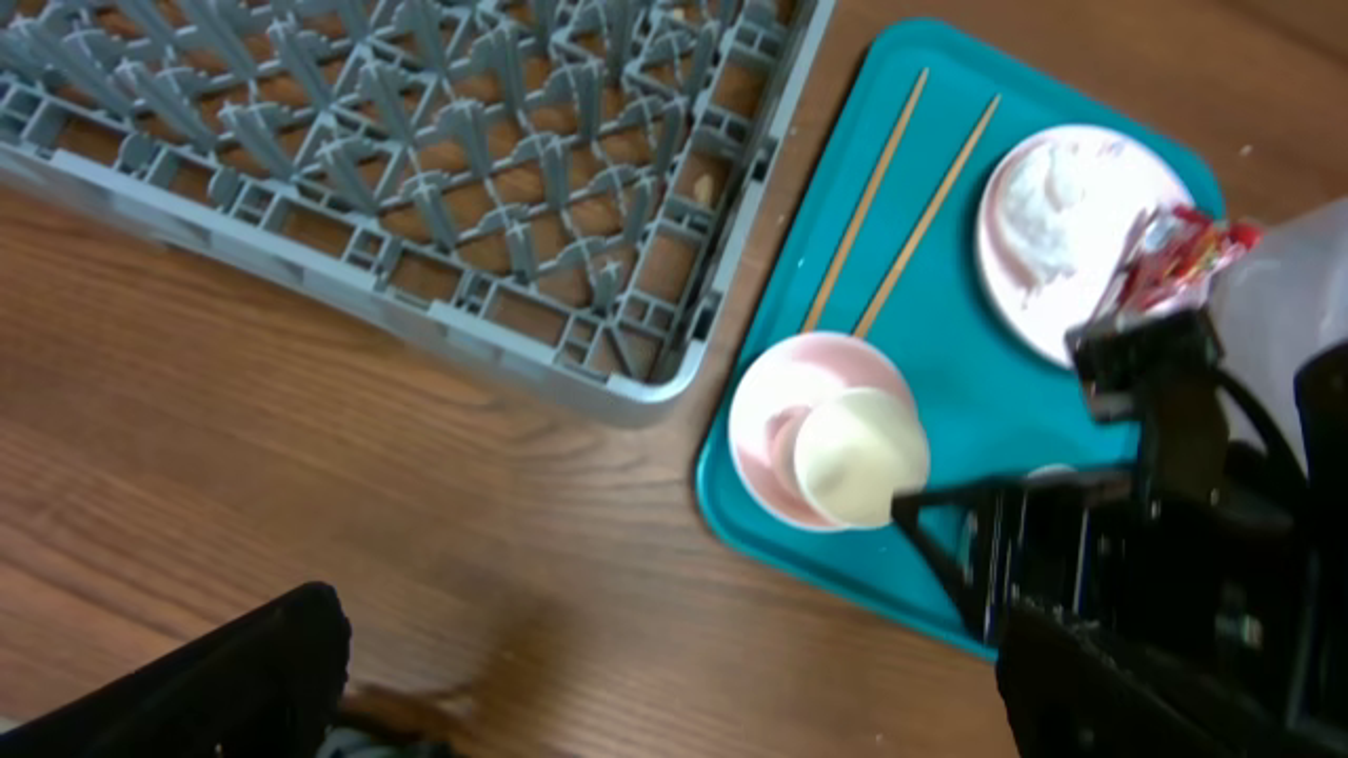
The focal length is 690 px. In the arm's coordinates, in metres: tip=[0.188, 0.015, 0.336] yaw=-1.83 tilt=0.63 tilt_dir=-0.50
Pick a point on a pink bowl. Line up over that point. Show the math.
Pink bowl: pixel (816, 365)
Spot straight below the gripper: (579, 514)
Error right in the picture ≈ 0.140 m
Error up in the picture ≈ 0.092 m
Picture right, in the arm's axes = (cos(yaw), sin(yaw)) = (cos(-1.83), sin(-1.83)) = (-0.256, -0.967)
Picture up, in the arm's axes = (-sin(yaw), cos(yaw)) = (0.967, -0.256)
Move = error right · picture right + error up · picture up = 0.140 · (-0.256, -0.967) + 0.092 · (0.967, -0.256) = (0.053, -0.159) m
Target = tip + move = (0.188, 0.015) + (0.053, -0.159) = (0.241, -0.144) m
Distance to move = √(0.053² + (-0.159)²) = 0.168 m
Lined up to begin with (within 0.02 m)? 0.168 ≥ 0.02, so no
